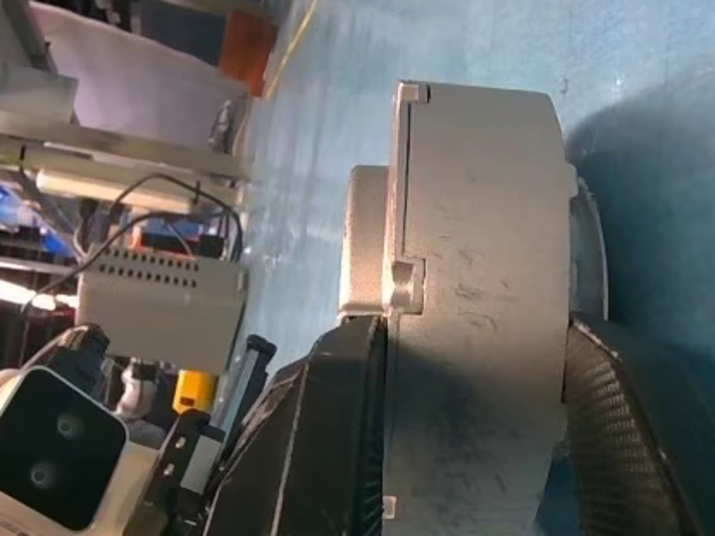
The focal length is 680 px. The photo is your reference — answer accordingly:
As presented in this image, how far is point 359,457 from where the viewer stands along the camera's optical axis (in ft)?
0.225

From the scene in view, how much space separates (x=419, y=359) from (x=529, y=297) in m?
0.018

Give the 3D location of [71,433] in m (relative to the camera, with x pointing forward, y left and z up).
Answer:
(0.210, 0.086, -0.050)

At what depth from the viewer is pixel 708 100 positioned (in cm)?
10.9

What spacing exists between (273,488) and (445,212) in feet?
0.161

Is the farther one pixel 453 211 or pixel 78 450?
pixel 78 450

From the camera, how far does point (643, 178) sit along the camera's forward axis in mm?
124

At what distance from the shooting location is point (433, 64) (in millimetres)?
264

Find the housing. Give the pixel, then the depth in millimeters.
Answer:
(472,280), 96 millimeters

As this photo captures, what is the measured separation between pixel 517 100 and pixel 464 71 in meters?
0.128

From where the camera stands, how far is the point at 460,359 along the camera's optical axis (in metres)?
0.094

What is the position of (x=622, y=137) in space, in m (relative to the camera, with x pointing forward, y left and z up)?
(0.133, -0.053, 0.026)

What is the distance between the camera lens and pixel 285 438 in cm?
7.2

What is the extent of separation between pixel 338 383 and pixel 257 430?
1.0 cm

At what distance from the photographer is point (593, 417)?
0.263 ft

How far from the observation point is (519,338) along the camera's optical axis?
9.3cm

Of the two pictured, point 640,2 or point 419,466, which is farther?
point 640,2

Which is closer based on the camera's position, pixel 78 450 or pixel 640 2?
pixel 640 2
